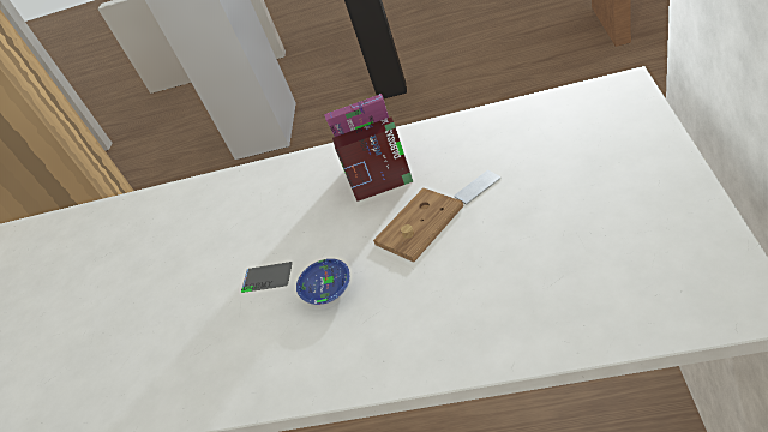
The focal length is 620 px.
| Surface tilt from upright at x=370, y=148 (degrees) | 0 degrees |
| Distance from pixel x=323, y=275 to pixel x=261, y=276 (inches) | 4.8 inches |
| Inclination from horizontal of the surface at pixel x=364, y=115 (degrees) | 62 degrees |
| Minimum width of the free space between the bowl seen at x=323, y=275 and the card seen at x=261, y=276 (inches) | 1.5 inches |
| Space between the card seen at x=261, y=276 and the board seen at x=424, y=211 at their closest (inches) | 5.9 inches |
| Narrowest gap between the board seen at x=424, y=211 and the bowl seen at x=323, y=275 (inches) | 2.7 inches |
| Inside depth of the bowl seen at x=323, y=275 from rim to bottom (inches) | 0.9 inches |
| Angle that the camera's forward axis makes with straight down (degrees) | 49 degrees |
